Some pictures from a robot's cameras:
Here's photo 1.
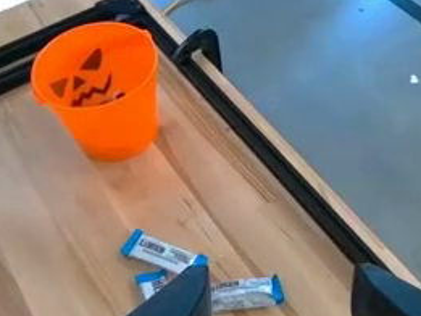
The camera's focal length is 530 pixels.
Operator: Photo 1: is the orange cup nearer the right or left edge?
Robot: left
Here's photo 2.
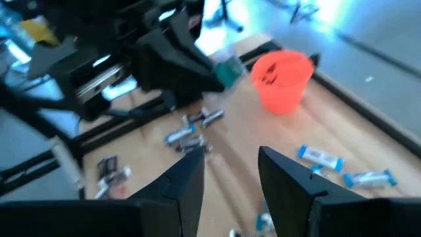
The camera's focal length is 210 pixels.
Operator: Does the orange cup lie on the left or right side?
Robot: right
